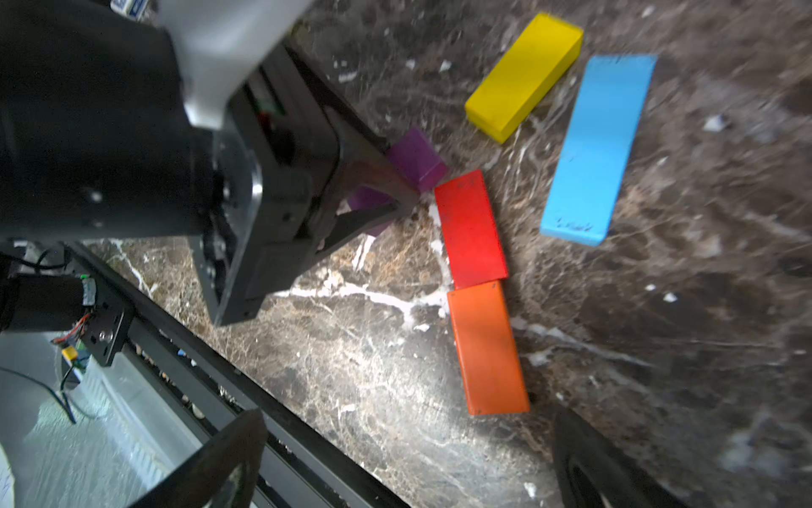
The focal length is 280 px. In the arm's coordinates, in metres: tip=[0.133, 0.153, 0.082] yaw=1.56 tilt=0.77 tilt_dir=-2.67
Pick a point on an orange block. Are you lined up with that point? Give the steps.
Orange block: pixel (487, 347)
Going straight down, the gripper lands at: (459, 382)
Error right in the picture ≈ 0.020 m
Error up in the picture ≈ 0.020 m
Picture right, in the arm's axes = (cos(yaw), sin(yaw)) = (cos(1.56), sin(1.56)) = (0.011, 1.000)
Picture up, in the arm's axes = (-sin(yaw), cos(yaw)) = (-1.000, 0.011)
Move = error right · picture right + error up · picture up = 0.020 · (0.011, 1.000) + 0.020 · (-1.000, 0.011) = (-0.020, 0.020) m
Target = tip + move = (0.133, 0.153) + (-0.020, 0.020) = (0.113, 0.173) m
Length of the move = √((-0.020)² + 0.020²) = 0.028 m
Lined up (within 0.02 m)? 0.028 ≥ 0.02, so no
